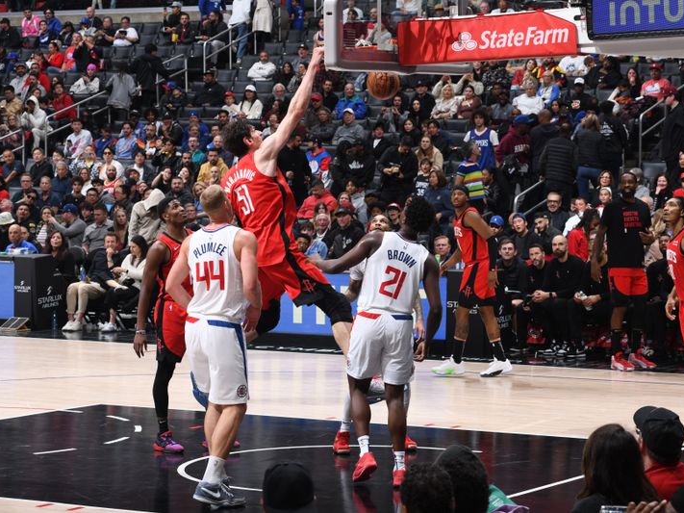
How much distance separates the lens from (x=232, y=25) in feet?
79.3

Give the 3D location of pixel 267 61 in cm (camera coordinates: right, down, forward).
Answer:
(-138, -364, 2265)

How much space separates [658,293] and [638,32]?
23.0 ft

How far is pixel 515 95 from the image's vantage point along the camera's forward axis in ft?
62.9

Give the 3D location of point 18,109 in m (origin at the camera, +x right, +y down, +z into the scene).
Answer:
(-6.33, -2.88, 23.86)

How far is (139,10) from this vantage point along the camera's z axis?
2784 cm

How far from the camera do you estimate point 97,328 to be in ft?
56.8

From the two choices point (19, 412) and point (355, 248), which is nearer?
point (355, 248)

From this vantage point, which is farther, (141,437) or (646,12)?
(141,437)

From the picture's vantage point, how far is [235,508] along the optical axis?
7.04 m

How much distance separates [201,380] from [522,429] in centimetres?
338

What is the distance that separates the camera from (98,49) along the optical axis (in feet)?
83.3

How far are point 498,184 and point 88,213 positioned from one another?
6.52m

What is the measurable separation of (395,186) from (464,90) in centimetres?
265

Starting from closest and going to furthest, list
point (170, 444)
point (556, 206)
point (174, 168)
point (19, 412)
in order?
point (170, 444)
point (19, 412)
point (556, 206)
point (174, 168)

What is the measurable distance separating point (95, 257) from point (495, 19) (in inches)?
366

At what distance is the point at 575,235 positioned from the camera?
14825mm

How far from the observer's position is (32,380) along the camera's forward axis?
12.4 metres

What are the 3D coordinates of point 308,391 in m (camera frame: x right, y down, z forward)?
(-0.33, 1.31, 11.86)

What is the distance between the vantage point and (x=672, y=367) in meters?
13.6

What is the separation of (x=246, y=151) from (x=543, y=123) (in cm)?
934

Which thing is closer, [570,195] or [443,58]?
[443,58]

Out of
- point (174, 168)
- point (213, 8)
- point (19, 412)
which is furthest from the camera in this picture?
point (213, 8)
